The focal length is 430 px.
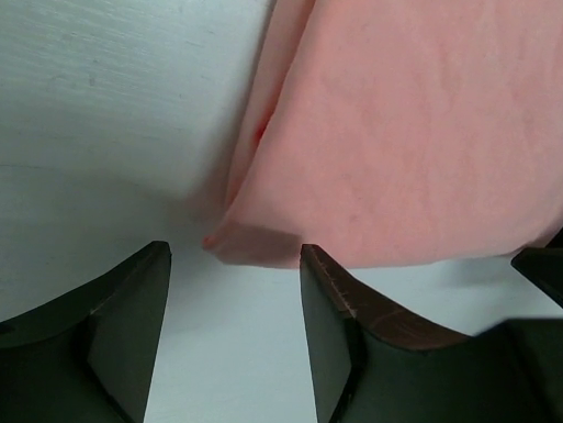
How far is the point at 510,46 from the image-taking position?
18.5cm

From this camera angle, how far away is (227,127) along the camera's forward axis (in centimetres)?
13.7

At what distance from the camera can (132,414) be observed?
0.102 meters

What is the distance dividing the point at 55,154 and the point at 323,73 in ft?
0.275

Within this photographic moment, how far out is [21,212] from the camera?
11.7cm

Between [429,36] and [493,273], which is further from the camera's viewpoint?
[493,273]

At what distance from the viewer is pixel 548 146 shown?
9.44 inches

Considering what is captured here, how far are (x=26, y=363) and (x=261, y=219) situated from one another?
110mm

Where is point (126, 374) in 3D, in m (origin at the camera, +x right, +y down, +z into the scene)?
(-0.036, 0.038, 0.098)

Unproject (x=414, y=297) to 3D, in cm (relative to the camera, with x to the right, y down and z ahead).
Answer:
(8.4, 5.4, 28.2)

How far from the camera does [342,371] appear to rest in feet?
0.263

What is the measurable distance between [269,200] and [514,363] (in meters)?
0.125

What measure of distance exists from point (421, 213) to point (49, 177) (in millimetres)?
164

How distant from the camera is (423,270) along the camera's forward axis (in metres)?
0.267

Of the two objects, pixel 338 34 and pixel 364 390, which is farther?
pixel 338 34

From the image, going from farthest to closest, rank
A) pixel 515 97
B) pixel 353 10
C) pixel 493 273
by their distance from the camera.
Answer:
pixel 493 273, pixel 515 97, pixel 353 10

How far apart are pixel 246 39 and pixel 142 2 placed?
3.2cm

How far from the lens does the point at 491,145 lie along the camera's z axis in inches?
8.35

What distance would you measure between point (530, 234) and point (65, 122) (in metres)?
0.282

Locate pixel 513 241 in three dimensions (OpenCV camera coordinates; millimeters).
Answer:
(143, 18, 278)

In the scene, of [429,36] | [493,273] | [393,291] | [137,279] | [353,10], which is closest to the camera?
[137,279]

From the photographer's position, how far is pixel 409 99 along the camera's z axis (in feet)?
0.549
